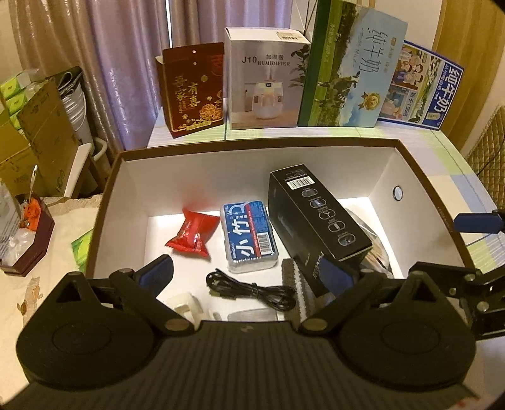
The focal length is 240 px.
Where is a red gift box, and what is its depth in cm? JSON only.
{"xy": [193, 91], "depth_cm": 37.2}
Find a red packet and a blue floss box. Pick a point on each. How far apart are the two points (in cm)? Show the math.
Red packet: at (193, 235), depth ≈ 26.7 cm
Blue floss box: at (251, 235), depth ≈ 26.5 cm
Gap across the image ≈ 6.8 cm
Depth gap = 26.7 − 26.5 = 0.2 cm
Total distance = √(gap across the image² + depth gap²) = √(6.8² + 0.2²) = 6.8 cm
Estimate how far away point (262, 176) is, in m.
0.275
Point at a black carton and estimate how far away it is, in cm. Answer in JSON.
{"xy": [316, 214], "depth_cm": 21.4}
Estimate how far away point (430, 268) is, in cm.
11.1
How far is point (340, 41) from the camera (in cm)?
31.4
